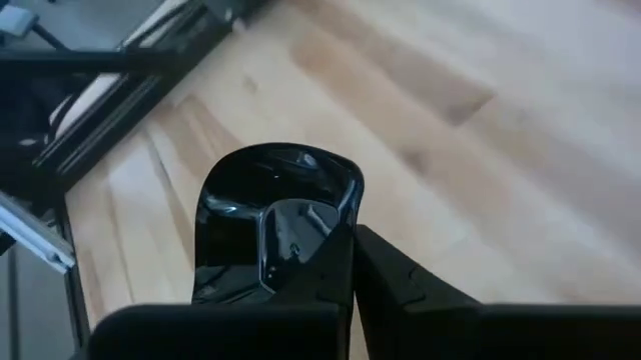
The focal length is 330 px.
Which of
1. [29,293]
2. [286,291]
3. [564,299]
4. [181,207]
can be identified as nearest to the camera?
[286,291]

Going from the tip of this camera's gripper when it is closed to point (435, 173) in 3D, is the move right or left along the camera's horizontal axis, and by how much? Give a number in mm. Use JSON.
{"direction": "right", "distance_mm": 65}

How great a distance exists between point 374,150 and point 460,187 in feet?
0.218

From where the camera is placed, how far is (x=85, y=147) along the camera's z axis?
15.26 inches

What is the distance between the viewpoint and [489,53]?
0.740ft

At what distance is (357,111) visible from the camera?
0.866ft

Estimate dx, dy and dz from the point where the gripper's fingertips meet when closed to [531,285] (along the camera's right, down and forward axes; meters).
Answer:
(0.104, 0.038, 0.066)

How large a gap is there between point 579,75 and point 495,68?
47mm

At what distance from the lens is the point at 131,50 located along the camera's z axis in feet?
1.161

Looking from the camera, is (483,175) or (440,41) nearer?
(483,175)

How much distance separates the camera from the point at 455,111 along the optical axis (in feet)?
0.723

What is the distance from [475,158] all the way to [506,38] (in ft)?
0.305

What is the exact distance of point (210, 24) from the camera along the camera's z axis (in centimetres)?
36.9

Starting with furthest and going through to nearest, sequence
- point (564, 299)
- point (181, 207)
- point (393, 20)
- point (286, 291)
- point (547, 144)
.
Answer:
point (181, 207) → point (393, 20) → point (547, 144) → point (564, 299) → point (286, 291)

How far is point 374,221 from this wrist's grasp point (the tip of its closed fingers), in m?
0.117

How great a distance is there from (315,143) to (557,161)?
165 mm

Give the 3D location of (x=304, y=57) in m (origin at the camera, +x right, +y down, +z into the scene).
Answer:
(-0.015, -0.118, 0.312)

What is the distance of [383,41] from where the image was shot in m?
0.277

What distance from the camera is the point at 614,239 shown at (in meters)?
0.166

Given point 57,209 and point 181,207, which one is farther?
point 57,209

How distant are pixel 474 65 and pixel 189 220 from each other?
26.8cm

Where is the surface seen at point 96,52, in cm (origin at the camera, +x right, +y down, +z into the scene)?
(-23.0, -13.3, 33.2)

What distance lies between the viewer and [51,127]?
0.397 metres

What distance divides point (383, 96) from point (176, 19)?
277mm

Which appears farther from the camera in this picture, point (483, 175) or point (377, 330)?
point (483, 175)

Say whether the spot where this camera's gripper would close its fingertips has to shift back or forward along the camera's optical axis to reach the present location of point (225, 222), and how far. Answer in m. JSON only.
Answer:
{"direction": "forward", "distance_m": 0.033}

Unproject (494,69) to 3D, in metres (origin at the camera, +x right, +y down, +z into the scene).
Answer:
(0.117, -0.076, 0.219)
